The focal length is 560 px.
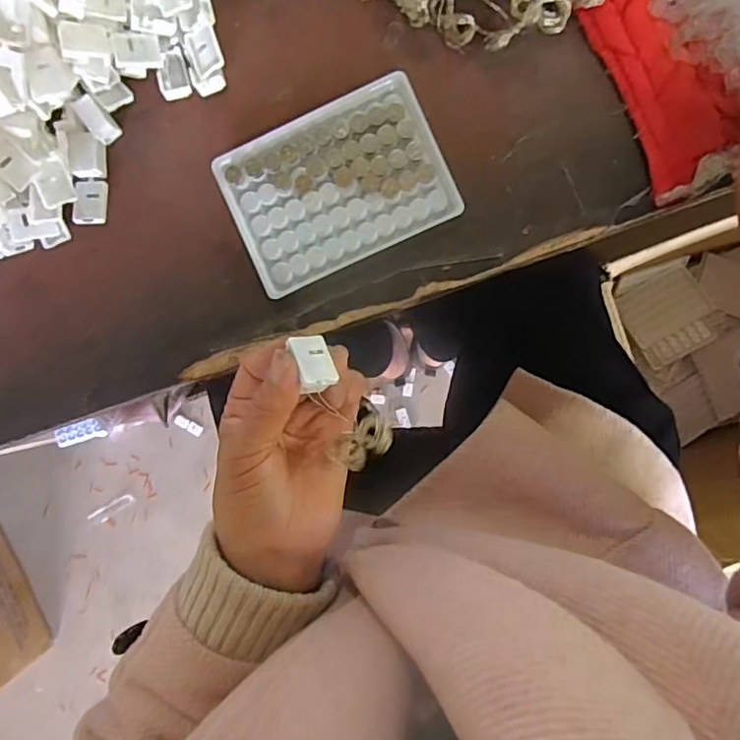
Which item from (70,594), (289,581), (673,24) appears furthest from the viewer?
(70,594)

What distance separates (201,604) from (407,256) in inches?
9.02

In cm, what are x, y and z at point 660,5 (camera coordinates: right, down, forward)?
(17.0, -21.3, 32.5)

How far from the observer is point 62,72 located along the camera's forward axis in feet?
1.070

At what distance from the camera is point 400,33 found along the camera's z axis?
341 mm

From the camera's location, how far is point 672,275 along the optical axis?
0.860m

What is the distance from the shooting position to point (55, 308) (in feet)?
1.169

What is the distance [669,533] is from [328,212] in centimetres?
31.8

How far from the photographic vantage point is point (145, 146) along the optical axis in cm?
35.3

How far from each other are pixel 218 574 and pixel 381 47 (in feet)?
1.044

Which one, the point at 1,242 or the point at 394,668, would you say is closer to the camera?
the point at 394,668

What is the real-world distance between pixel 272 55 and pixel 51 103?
0.439ft

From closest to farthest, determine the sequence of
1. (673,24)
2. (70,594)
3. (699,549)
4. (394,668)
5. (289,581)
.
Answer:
(394,668)
(289,581)
(673,24)
(699,549)
(70,594)

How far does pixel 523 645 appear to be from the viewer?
0.205 meters

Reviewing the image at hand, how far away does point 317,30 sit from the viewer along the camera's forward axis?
1.137 feet

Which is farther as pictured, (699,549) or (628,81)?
(699,549)

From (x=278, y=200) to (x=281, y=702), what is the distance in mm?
270

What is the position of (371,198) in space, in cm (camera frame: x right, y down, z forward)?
(0.1, -10.5, 34.1)

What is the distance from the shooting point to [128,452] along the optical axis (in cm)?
109.0

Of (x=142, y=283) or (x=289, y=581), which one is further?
(x=142, y=283)

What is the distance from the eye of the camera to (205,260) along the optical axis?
353mm

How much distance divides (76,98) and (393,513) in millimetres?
338

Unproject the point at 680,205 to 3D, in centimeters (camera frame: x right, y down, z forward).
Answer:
(18.4, -9.8, 33.0)
